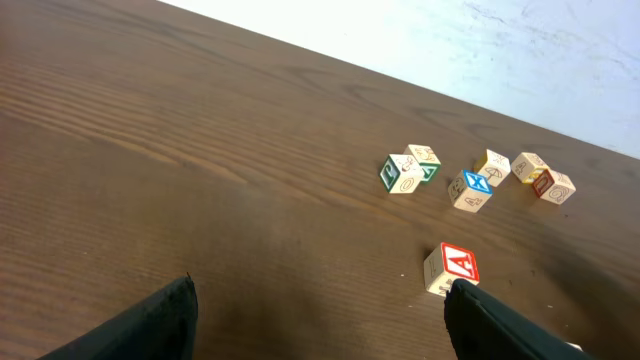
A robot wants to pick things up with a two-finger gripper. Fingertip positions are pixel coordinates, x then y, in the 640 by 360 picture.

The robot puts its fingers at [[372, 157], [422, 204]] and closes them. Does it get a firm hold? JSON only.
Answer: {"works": true}

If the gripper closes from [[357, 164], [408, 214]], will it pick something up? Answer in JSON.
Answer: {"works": false, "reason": "slips"}

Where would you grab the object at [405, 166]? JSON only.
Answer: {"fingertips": [[388, 152], [422, 199]]}

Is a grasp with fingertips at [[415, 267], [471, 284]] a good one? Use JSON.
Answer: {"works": true}

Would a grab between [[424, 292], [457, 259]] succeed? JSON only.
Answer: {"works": true}

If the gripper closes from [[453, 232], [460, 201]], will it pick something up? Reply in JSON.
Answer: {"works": false, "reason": "finger_hits_object"}

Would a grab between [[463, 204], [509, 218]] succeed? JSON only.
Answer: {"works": false, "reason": "finger_hits_object"}

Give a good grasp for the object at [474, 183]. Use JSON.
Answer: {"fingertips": [[449, 171], [468, 220]]}

